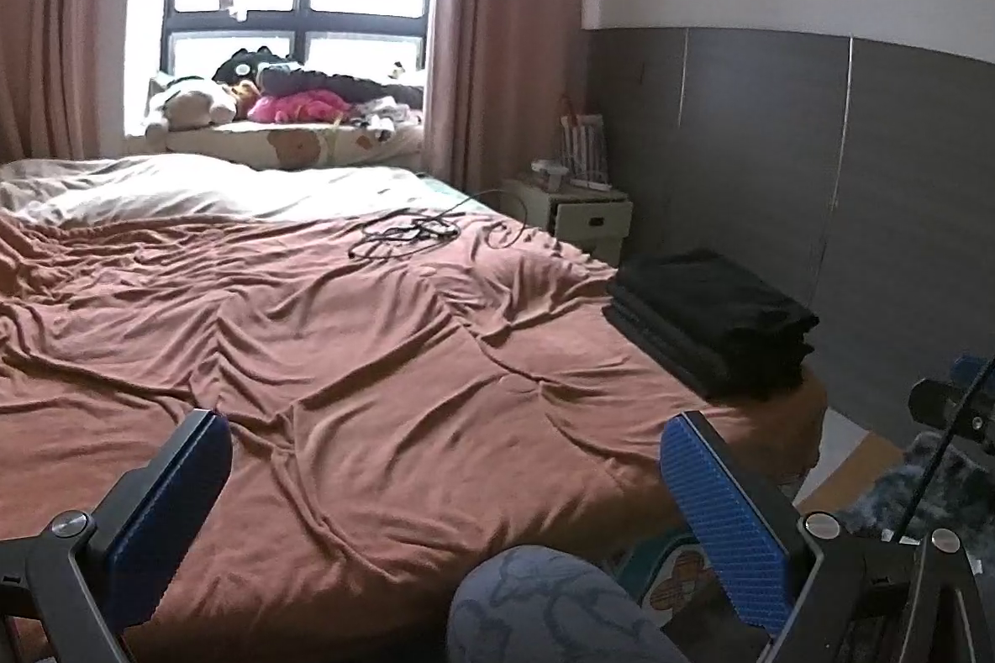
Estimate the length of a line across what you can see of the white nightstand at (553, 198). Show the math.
True size ≈ 51.0 cm
Edge pixels: (513, 179), (627, 233)
Size in the image = sqrt((627 - 513)^2 + (233 - 179)^2) = 126 px
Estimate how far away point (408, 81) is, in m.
2.227
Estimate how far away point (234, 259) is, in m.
0.997
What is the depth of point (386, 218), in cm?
132.3
